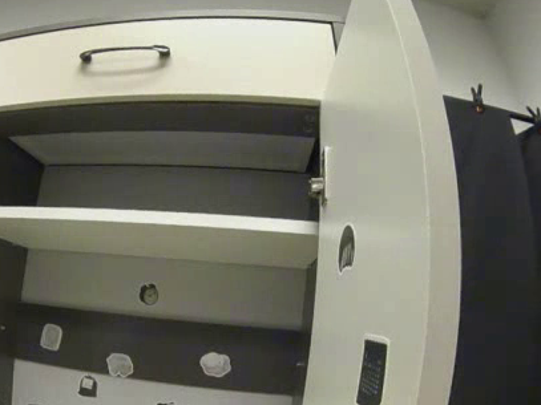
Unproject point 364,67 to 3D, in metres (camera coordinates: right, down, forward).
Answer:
(0.069, -0.108, 0.282)

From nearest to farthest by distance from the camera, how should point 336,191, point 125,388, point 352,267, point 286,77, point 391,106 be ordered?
point 391,106
point 352,267
point 336,191
point 286,77
point 125,388

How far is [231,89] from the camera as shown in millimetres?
493

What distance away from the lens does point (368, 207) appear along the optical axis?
0.867 feet

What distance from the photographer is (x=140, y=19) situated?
0.549 metres

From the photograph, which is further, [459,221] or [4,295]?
[4,295]

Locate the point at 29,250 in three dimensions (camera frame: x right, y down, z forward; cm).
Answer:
(-46.8, 9.4, 73.6)

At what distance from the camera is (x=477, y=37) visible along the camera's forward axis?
72.36 inches

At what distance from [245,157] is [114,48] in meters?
0.286

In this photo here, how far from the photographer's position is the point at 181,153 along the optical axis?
0.687 metres

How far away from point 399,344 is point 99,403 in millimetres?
688

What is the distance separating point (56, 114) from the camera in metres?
0.510

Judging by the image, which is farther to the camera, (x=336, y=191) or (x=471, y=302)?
(x=471, y=302)

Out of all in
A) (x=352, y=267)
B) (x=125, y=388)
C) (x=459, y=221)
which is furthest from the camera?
(x=125, y=388)

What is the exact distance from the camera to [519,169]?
1072 mm

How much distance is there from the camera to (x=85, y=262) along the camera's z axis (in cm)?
74.0

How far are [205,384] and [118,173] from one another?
473 mm

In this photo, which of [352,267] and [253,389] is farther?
[253,389]

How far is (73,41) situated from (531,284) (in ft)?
3.678

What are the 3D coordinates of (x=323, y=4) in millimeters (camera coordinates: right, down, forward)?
(300, -1052, 1798)

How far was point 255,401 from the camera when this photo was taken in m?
0.666

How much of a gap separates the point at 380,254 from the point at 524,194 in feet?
3.418

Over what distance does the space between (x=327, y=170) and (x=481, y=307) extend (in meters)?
0.710
